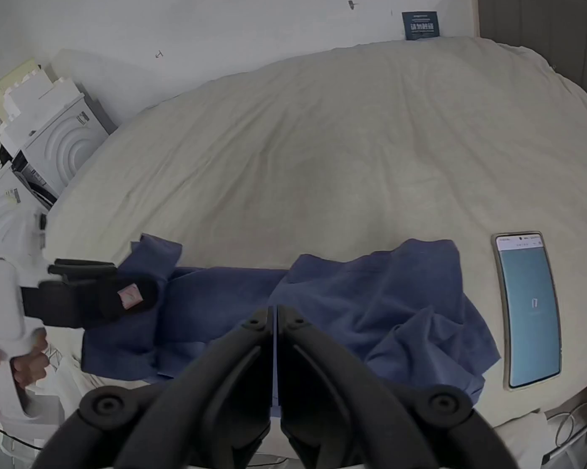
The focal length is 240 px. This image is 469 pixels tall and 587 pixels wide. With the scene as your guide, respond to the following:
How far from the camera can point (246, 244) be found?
0.30 meters

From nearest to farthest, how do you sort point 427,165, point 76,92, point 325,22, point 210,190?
point 427,165 < point 210,190 < point 325,22 < point 76,92

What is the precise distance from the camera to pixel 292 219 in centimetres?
30.1

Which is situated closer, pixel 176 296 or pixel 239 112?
pixel 176 296

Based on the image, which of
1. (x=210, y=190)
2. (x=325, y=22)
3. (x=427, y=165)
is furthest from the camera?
(x=325, y=22)

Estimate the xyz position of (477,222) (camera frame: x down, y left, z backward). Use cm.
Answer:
(-0.8, -21.4, -22.5)

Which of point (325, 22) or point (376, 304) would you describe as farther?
point (325, 22)

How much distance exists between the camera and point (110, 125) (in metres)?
1.21

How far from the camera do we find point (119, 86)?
98.4 centimetres

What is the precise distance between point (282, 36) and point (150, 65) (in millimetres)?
743

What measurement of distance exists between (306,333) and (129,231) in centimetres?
44.2

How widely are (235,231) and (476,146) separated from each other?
0.38 meters

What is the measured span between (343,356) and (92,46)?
175.0 cm

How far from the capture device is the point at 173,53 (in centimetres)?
86.3

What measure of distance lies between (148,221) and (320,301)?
0.35 m

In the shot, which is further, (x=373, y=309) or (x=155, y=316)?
(x=155, y=316)

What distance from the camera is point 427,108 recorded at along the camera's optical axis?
0.35 meters

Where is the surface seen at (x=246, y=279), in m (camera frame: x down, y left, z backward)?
(0.049, 0.050, -0.252)

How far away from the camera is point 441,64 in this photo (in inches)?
17.56

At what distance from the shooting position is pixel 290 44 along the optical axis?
841 millimetres

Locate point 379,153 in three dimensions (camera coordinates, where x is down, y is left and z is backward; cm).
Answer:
(-11.7, -12.8, -32.4)

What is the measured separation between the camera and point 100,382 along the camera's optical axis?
24.1 cm

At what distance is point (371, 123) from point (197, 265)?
0.36m
